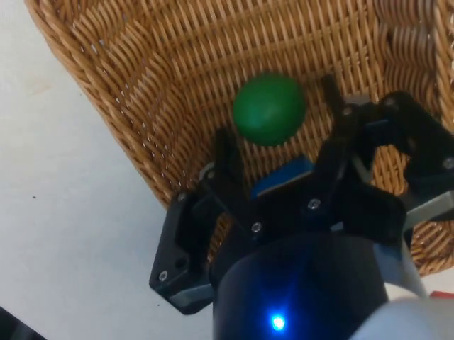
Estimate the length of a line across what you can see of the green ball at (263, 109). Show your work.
Actual span ~ 4.4 cm
Opposite edges: (232, 109), (306, 109)
Span in the image = 306 - 232 = 74 px
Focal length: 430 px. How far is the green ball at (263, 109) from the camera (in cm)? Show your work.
Distance = focal length * actual span / span in the image = 430 * 4.4 / 74 = 25.6 cm
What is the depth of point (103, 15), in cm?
23.1
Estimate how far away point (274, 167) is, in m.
0.320
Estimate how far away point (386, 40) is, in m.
0.254
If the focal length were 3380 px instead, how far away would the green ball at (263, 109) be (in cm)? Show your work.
Distance = focal length * actual span / span in the image = 3380 * 4.4 / 74 = 201.0 cm
